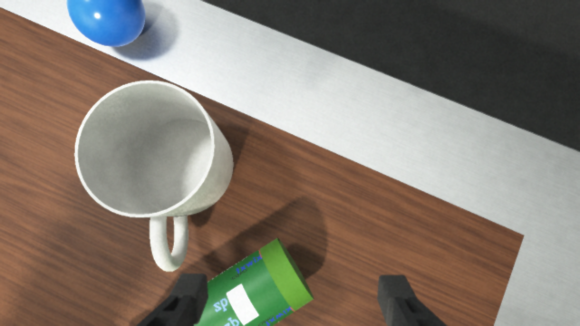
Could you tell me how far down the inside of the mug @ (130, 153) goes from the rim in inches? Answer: 3.0
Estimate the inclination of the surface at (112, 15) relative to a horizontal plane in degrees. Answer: 51
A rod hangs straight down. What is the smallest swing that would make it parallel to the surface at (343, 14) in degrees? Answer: 0
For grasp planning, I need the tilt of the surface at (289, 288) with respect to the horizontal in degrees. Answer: 15
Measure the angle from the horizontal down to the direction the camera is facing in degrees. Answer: 81
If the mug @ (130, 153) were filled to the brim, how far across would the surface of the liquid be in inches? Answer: 3.3
